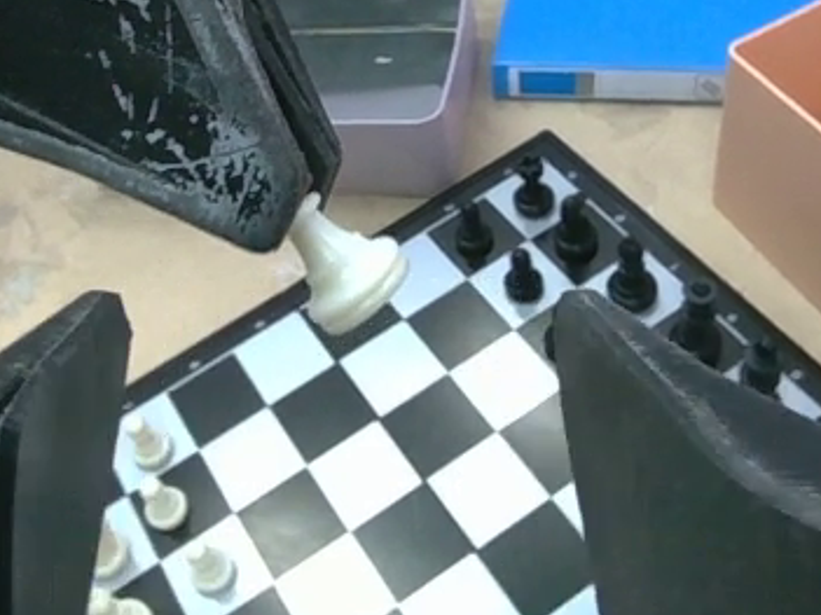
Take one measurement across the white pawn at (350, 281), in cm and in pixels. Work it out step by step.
True size ≈ 1.5 cm
Endpoints: (295, 247), (387, 303)
Apparent size = √((387 - 295)² + (303 - 247)²) = 108 px
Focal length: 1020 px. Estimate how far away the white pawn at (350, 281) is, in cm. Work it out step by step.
Depth = focal length × true size / apparent size = 1020 × 1.5 / 108 = 14.2 cm
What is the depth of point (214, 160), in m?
0.13
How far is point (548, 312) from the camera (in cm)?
40.1
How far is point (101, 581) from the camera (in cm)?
36.5
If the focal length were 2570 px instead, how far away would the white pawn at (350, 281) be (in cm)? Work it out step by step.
Depth = focal length × true size / apparent size = 2570 × 1.5 / 108 = 35.7 cm
